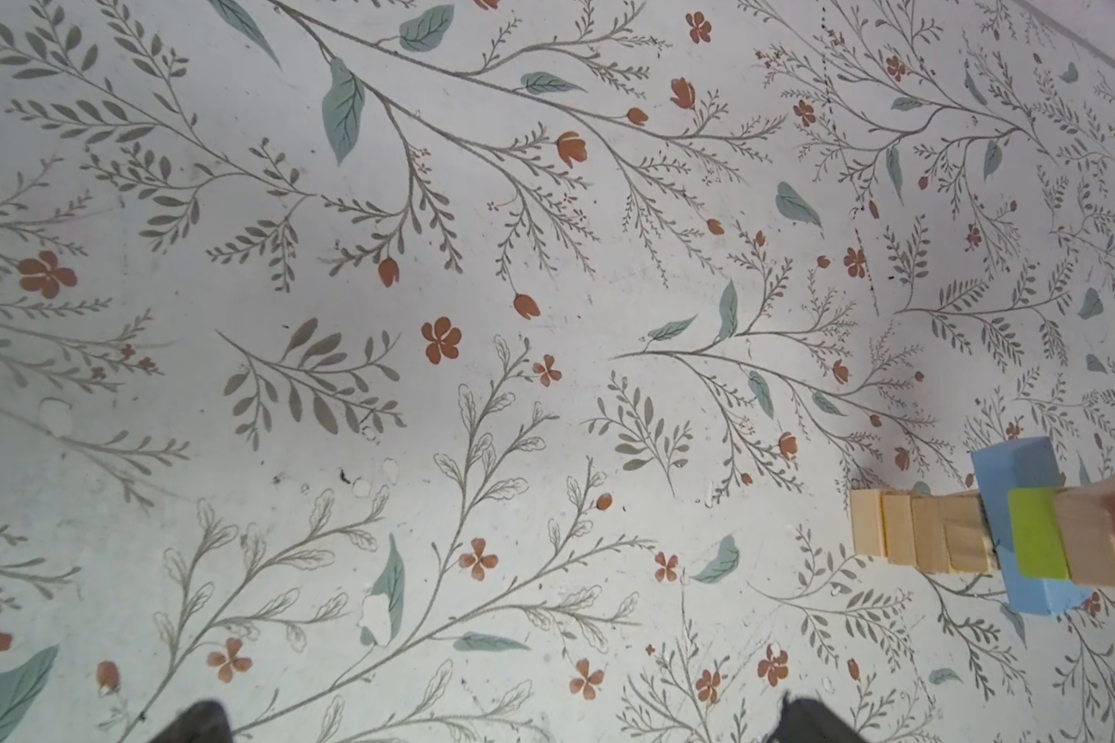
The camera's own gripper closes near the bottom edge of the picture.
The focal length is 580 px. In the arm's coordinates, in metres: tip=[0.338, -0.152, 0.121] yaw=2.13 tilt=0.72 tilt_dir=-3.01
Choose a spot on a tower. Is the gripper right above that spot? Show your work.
Tower: pixel (988, 541)
Where the gripper would land: (394, 618)
Offset right in the image ≈ 0.228 m
Offset up in the image ≈ 0.021 m
Image right, in the arm's axes = (cos(yaw), sin(yaw)) = (cos(2.13), sin(2.13)) = (-0.531, 0.848)
Image up, in the arm's axes = (-sin(yaw), cos(yaw)) = (-0.848, -0.531)
Move = offset right × image right + offset up × image up = 0.228 × (-0.531, 0.848) + 0.021 × (-0.848, -0.531) = (-0.139, 0.182) m
Target = tip + move = (0.338, -0.152) + (-0.139, 0.182) = (0.199, 0.030) m
Length of the move = √((-0.139)² + 0.182²) = 0.229 m
Lined up (within 0.02 m)? 0.229 ≥ 0.02, so no
